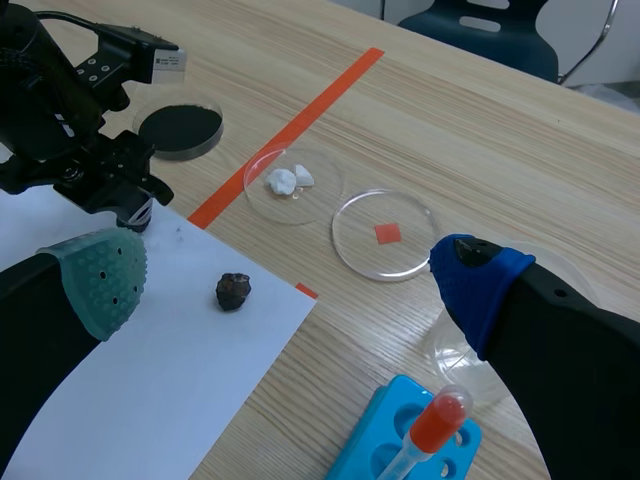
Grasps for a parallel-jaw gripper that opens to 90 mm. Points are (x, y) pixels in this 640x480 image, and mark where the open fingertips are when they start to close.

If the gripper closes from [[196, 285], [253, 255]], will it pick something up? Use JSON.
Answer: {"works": false, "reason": "slips"}

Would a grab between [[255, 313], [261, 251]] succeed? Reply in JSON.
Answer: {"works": false, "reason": "slips"}

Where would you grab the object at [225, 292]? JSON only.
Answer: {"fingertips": [[204, 306], [265, 280]]}

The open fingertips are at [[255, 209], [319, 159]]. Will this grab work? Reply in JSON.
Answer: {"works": true}

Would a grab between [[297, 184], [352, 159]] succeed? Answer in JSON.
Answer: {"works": false, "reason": "finger_hits_object"}

